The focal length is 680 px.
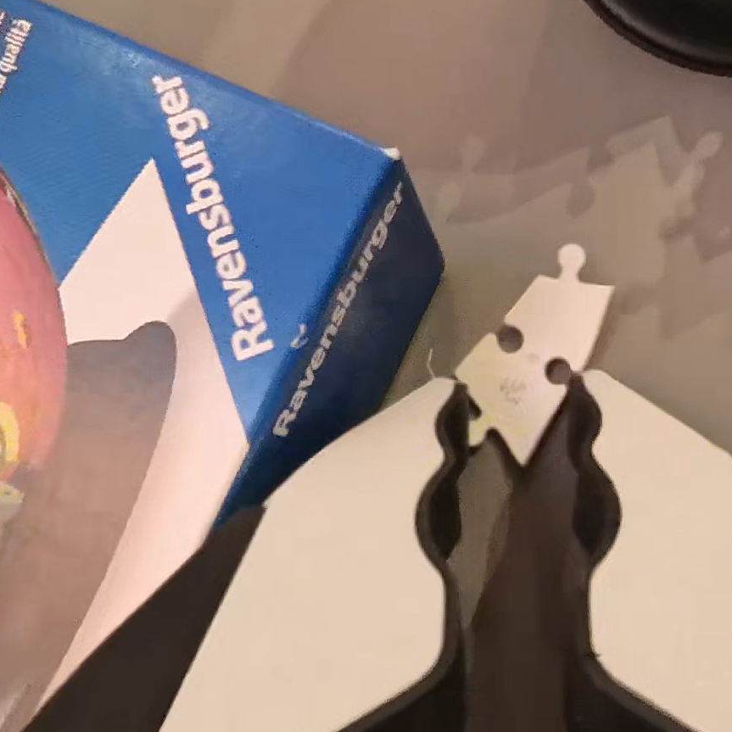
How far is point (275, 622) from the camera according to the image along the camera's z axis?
0.257 ft

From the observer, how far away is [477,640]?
0.436ft

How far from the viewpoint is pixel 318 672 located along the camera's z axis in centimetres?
7.1

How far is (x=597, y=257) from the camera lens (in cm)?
14.3

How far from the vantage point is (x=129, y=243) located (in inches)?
4.49

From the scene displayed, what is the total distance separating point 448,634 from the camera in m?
0.072

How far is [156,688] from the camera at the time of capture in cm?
7.3

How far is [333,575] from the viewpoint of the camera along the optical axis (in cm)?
8.3

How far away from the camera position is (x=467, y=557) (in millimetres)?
137
